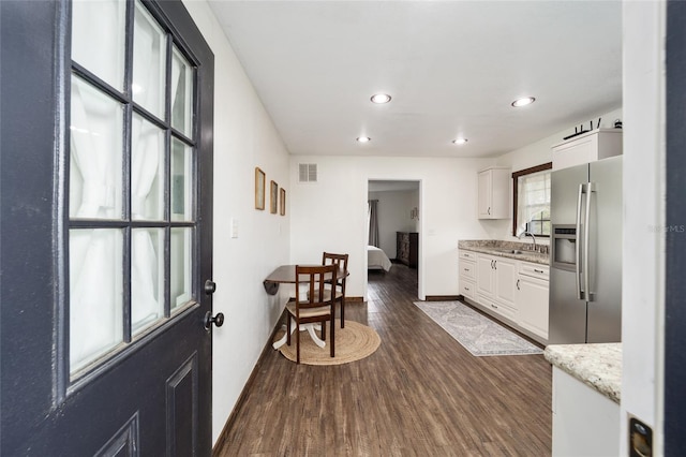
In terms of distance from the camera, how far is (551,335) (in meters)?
2.65

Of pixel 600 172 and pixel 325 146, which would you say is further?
pixel 325 146

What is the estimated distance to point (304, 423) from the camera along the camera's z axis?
1.78 metres

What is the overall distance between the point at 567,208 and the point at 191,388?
10.0 ft

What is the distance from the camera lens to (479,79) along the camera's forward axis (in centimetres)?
219

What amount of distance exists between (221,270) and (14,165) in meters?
1.25

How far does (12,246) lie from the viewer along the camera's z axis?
39 centimetres

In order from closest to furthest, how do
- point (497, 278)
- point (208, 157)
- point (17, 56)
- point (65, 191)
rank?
point (17, 56), point (65, 191), point (208, 157), point (497, 278)

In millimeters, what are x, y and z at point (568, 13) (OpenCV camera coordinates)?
(1246, -1186, 1512)

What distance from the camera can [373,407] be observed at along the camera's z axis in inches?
76.2

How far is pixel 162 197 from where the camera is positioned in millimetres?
858

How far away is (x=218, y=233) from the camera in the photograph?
153cm

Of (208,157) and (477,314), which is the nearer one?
(208,157)

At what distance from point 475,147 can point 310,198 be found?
2678mm

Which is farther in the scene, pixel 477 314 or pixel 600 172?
pixel 477 314

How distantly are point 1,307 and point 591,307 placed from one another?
10.4ft

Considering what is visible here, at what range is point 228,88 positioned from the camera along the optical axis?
5.63 ft

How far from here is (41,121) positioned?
16.9 inches

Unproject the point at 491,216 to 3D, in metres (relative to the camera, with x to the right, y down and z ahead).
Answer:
(2.36, -0.20, 4.36)

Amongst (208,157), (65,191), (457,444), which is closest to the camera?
(65,191)

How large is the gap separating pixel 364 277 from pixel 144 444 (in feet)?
13.3

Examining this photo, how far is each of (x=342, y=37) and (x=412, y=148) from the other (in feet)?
8.81

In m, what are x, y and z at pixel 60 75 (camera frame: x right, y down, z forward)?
(-0.48, -0.26, 0.47)
